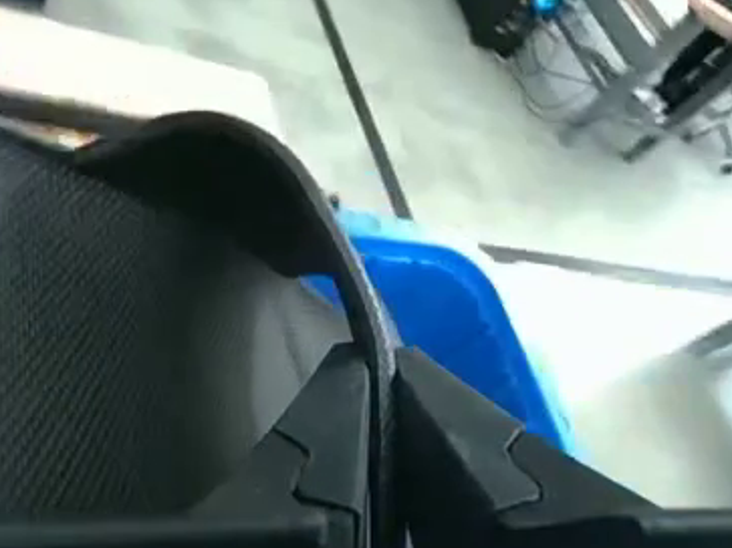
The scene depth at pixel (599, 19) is 10 feet.
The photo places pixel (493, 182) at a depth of 9 feet.
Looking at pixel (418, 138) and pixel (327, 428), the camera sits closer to pixel (327, 428).
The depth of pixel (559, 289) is 8 feet.
